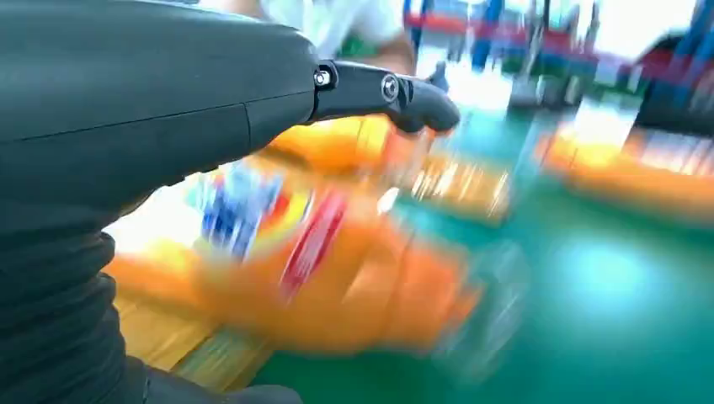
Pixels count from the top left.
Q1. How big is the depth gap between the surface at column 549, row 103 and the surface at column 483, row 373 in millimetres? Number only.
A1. 608

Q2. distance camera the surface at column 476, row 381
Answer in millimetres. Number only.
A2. 176

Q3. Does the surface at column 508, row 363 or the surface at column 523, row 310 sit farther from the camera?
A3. surface at column 523, row 310

